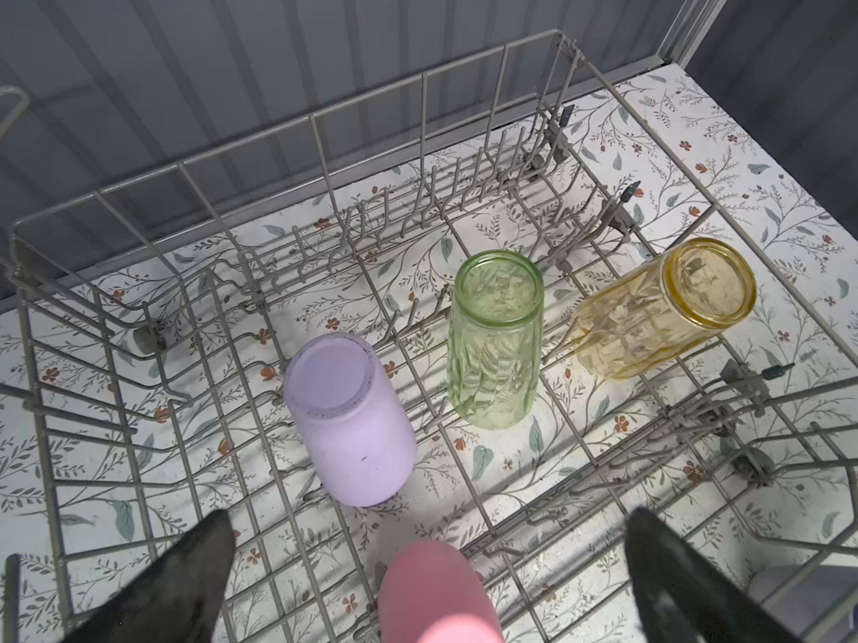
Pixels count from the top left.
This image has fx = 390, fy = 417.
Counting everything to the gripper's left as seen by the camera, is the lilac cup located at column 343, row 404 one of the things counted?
Yes.
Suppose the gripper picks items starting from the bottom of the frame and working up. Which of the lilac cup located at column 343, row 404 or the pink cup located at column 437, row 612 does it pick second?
The lilac cup.
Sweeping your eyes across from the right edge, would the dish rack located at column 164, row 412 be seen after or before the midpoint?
After.
